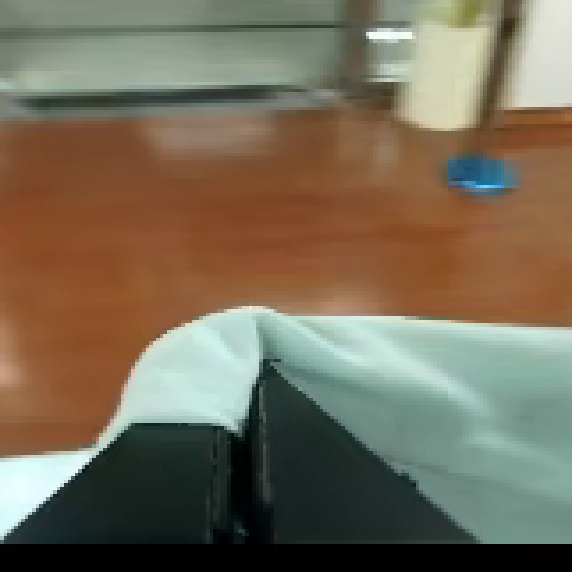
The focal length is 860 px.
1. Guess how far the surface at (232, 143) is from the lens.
Its depth is about 1.420 meters.
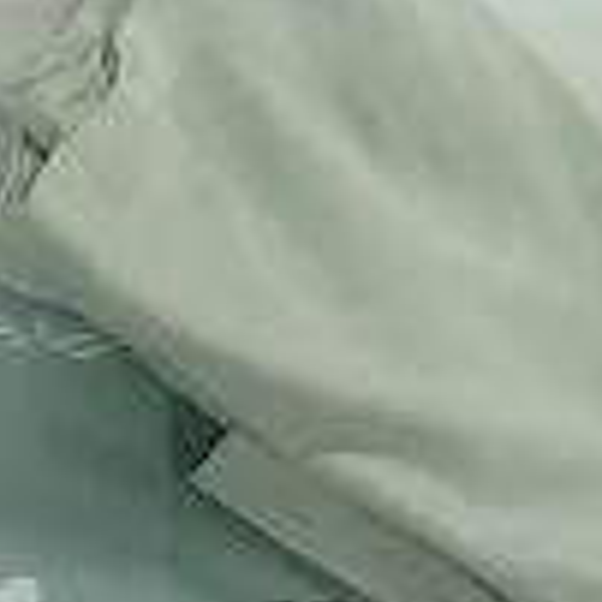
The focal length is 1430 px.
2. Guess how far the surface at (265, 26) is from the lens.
Its depth is about 0.449 meters.
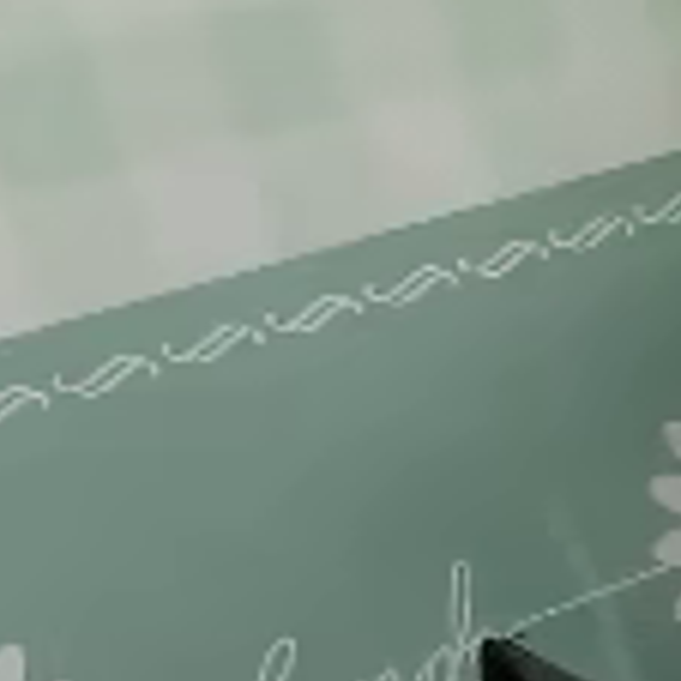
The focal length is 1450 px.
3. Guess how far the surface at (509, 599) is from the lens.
Its depth is about 0.457 meters.
